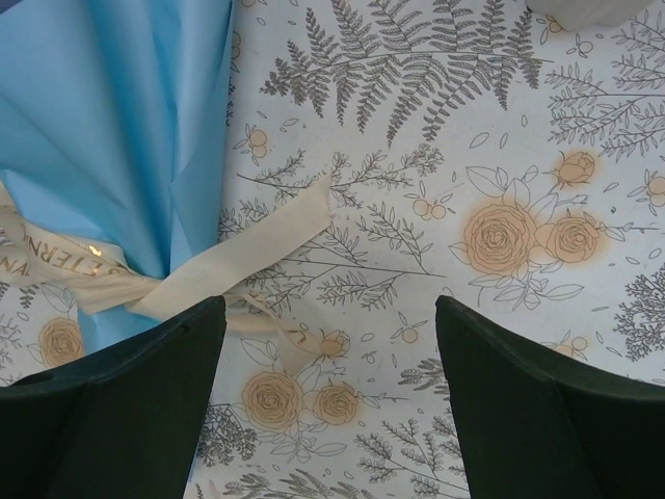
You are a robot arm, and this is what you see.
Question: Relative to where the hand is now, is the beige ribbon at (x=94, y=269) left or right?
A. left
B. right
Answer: A. left

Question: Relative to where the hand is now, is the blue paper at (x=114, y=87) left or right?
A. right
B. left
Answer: B. left

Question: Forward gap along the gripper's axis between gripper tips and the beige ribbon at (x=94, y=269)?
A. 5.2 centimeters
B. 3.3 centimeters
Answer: A. 5.2 centimeters

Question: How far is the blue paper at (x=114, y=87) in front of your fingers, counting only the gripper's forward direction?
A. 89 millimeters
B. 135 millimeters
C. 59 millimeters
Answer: A. 89 millimeters

